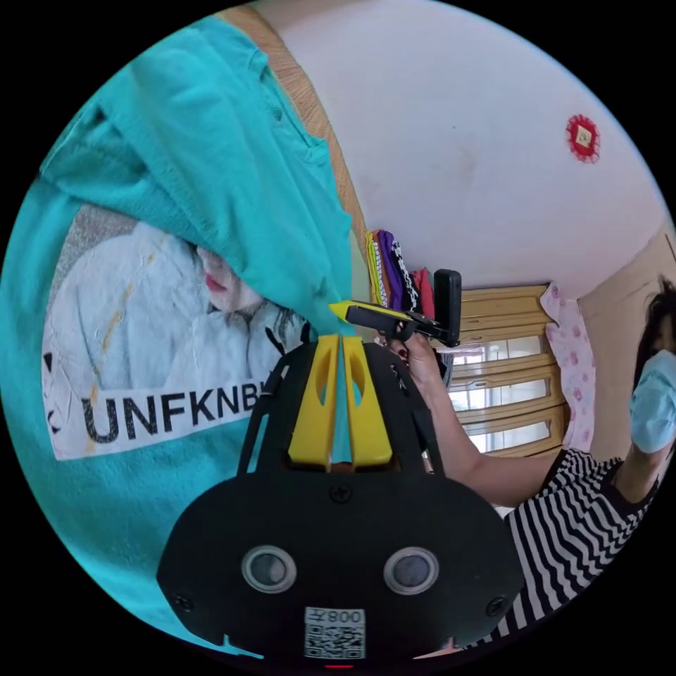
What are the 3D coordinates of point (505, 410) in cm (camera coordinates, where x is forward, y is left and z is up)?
(124.9, -135.3, -53.5)

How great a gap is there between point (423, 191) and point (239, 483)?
0.953 m

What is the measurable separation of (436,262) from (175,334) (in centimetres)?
139.5

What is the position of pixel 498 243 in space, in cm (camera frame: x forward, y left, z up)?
(88.0, -94.8, 60.9)

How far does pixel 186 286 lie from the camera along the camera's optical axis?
0.092 metres

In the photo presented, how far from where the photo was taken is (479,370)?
1.370 meters

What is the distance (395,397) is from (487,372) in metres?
1.728

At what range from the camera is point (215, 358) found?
11.4 centimetres

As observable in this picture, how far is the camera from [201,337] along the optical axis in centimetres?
10.4

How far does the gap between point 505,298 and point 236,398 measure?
1.975m

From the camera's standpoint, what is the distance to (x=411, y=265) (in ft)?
3.936

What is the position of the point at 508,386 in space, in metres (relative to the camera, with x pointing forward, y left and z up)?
(1.267, -1.373, -0.343)

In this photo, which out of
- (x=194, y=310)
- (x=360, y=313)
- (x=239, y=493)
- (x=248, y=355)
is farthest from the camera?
(x=360, y=313)

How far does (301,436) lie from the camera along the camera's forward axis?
0.224 feet

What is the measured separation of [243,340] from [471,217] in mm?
1101

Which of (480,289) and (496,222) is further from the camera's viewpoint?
(480,289)

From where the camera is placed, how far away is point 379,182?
598mm

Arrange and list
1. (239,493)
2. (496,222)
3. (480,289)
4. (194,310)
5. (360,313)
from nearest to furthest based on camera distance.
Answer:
1. (239,493)
2. (194,310)
3. (360,313)
4. (496,222)
5. (480,289)

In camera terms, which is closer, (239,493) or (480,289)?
(239,493)

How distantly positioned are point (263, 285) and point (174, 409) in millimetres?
110

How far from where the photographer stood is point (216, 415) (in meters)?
0.109

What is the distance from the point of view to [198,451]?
0.087 m

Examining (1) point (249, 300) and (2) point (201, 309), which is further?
(1) point (249, 300)
